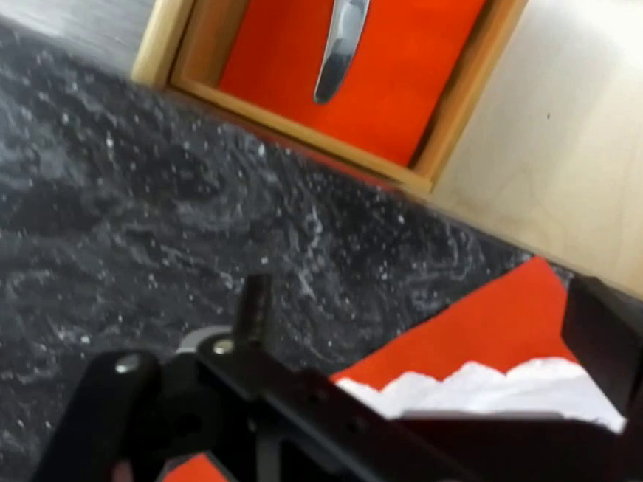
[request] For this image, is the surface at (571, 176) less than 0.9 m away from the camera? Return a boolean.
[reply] True
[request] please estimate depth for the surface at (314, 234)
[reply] 0.208 m.
